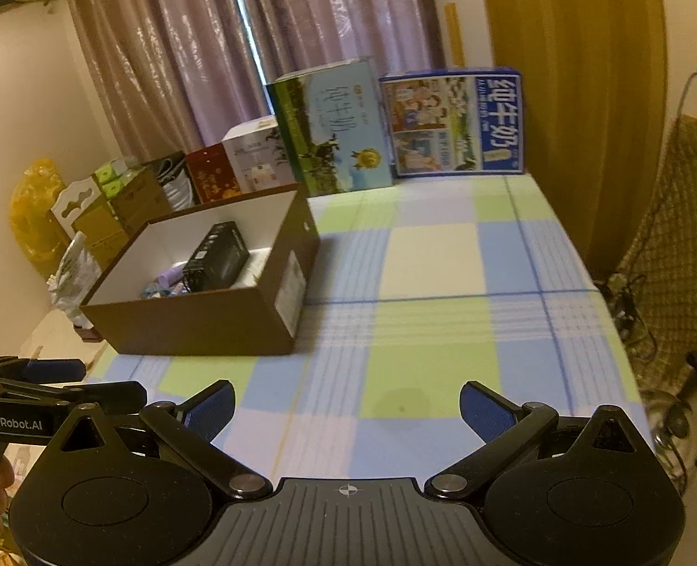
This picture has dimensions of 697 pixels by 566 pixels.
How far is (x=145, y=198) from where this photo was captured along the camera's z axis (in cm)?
129.5

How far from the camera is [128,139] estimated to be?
1.644m

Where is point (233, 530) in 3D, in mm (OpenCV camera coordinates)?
(-18, 39, 42)

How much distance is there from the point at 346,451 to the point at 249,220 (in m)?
0.425

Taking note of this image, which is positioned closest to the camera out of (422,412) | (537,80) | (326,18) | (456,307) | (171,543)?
(171,543)

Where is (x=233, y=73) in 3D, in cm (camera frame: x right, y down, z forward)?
(-54.1, -100.6, 136.7)

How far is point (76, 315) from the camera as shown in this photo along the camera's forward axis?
1015 mm

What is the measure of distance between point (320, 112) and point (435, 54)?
3.316 ft

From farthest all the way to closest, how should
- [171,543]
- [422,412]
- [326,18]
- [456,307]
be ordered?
[326,18], [456,307], [422,412], [171,543]

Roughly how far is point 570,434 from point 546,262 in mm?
448

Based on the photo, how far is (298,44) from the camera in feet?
4.149

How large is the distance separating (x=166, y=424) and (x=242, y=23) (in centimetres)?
171.0

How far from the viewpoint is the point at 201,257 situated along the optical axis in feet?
1.651

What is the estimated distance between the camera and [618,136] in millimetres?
619

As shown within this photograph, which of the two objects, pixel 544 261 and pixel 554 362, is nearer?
pixel 554 362

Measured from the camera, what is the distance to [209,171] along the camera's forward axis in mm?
731

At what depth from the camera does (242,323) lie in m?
0.394

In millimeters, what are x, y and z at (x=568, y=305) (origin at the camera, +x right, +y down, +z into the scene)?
(286, 26, 383)

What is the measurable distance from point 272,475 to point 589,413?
332 mm

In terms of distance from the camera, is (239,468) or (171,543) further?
(239,468)

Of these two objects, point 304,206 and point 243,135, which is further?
point 243,135

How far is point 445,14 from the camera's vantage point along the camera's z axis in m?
0.834

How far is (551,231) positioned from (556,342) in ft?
0.761
